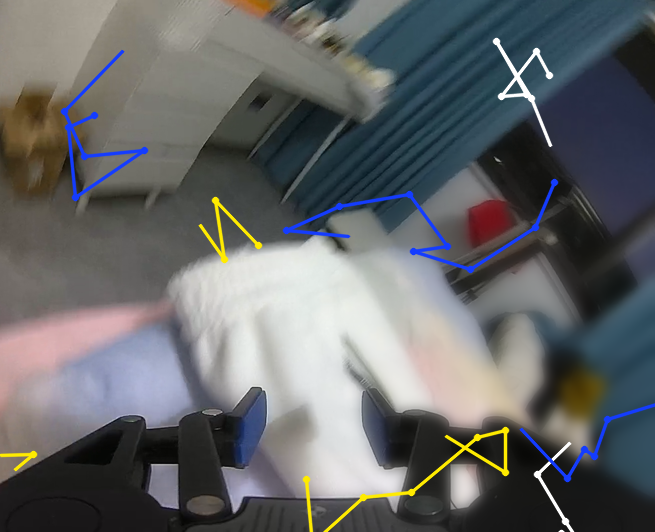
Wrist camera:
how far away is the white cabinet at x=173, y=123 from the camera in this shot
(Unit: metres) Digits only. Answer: 1.01
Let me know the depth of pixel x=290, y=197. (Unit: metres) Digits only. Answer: 2.02
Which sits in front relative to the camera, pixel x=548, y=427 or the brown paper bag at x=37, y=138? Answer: brown paper bag at x=37, y=138
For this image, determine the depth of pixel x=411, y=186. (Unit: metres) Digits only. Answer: 1.84
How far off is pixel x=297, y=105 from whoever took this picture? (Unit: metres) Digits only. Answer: 1.92
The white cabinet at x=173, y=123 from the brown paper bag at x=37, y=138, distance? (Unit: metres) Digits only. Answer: 0.43
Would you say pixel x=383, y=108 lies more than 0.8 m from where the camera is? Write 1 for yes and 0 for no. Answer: 1
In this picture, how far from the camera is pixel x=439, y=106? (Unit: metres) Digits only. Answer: 1.74
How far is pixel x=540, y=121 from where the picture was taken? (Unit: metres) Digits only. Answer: 1.68
